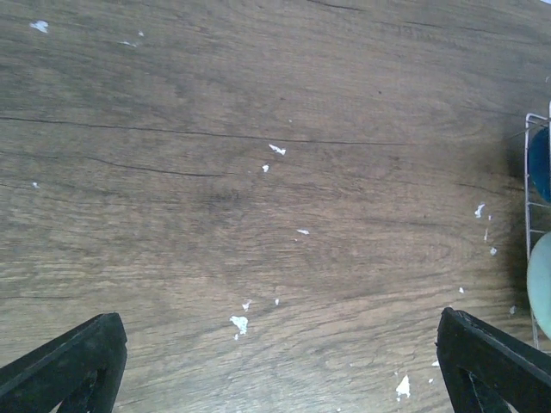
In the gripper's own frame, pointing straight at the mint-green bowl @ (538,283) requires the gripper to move down.
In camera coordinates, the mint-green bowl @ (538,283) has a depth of 32.2 cm.
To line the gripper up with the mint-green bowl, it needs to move 25.0 cm right.
